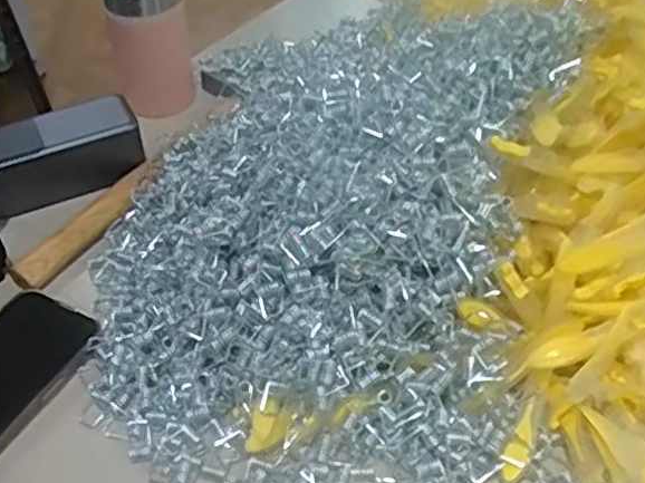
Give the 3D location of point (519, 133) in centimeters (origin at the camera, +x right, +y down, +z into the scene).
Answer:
(12.2, -6.7, 49.1)

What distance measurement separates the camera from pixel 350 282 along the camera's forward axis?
41.7 cm

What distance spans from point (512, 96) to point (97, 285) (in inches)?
11.92

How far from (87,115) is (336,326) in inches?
10.80

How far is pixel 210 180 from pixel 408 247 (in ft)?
0.47

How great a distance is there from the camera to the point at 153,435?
407 millimetres

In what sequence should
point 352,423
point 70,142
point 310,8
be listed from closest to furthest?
point 352,423 < point 70,142 < point 310,8

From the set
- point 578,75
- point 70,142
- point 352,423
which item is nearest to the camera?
point 352,423

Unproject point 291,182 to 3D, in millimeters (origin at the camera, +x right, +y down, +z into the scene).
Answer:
(-19, -35, 443)

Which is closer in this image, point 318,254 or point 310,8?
point 318,254

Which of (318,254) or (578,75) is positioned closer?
(318,254)

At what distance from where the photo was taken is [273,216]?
0.44 m

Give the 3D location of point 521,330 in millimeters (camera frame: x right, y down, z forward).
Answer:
(111, 51, 435)

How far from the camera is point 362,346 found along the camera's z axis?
41.4 centimetres

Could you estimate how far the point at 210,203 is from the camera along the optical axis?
1.545ft

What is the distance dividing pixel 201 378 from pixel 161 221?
0.432 feet

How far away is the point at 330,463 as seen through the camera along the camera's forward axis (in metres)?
0.40

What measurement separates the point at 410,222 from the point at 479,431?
12.0 centimetres

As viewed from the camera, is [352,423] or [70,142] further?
[70,142]

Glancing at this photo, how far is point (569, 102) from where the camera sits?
0.49 m

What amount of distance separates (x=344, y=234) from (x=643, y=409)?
0.18 metres

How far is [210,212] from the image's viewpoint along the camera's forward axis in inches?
18.27

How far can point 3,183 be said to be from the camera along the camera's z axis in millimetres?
532
